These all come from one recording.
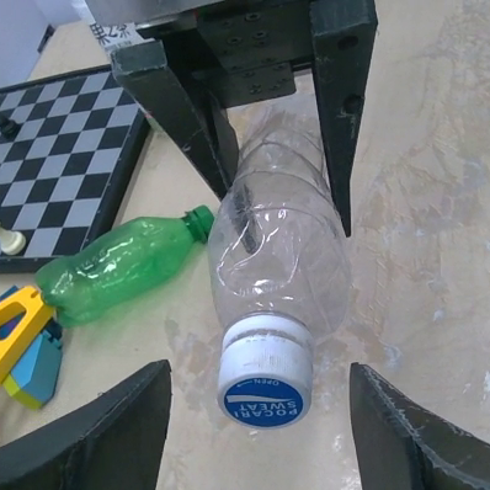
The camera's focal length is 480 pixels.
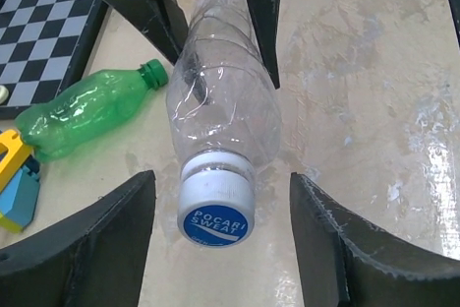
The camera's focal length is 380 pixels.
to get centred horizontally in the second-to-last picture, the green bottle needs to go right.
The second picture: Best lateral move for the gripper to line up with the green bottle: left.
